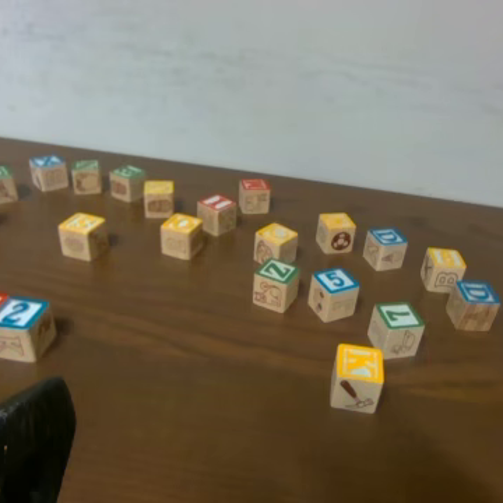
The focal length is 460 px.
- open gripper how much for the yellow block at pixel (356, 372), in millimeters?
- 32 millimeters
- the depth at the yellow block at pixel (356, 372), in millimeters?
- 290 millimeters
